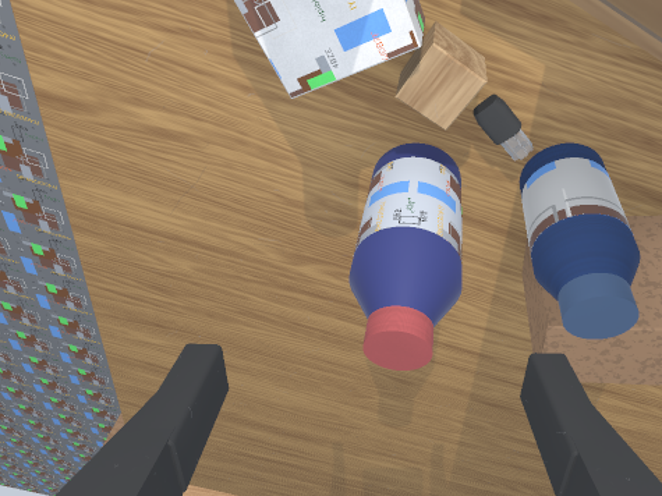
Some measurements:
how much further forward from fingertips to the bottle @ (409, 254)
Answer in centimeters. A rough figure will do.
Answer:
9
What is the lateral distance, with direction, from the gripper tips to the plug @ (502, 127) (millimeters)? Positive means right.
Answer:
64
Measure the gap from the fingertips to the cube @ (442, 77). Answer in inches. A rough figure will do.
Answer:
6
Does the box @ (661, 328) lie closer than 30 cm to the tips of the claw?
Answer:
Yes
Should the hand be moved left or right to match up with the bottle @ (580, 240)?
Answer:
right
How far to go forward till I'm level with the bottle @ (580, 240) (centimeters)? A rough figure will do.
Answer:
9
